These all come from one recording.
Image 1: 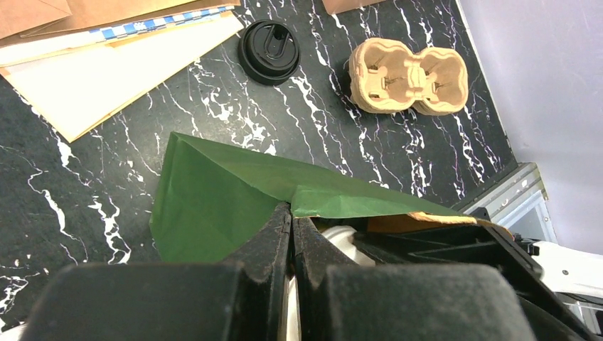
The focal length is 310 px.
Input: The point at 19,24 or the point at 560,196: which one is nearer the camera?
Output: The point at 19,24
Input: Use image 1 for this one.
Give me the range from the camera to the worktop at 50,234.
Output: 34.2 cm
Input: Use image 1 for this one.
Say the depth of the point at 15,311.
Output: 32.8 cm
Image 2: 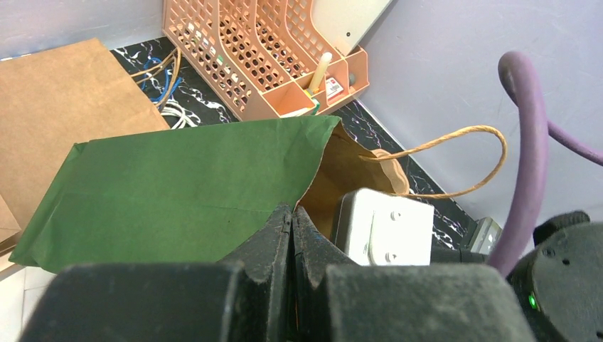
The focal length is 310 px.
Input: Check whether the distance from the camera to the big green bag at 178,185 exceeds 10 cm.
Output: Yes
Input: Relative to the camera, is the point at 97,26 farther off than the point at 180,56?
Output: No
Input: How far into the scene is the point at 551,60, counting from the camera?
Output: 51.3 cm
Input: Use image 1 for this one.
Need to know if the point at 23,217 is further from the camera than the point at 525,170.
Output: No
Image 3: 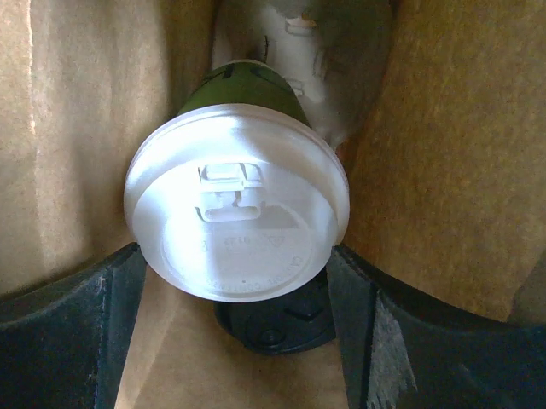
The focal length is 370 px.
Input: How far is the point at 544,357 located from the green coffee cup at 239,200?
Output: 9.8 cm
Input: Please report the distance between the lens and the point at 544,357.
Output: 4.5 cm
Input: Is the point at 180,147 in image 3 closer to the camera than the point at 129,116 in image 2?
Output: Yes
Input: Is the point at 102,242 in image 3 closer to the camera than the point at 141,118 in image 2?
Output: Yes
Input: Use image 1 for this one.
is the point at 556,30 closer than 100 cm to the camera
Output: Yes
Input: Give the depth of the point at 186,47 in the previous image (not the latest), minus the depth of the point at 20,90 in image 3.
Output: 48.9 cm
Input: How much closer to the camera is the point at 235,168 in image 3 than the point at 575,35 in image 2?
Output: 35.8 cm
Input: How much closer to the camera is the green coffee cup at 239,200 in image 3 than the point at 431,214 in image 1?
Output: 4.0 cm
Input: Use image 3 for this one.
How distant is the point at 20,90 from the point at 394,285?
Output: 10.5 cm
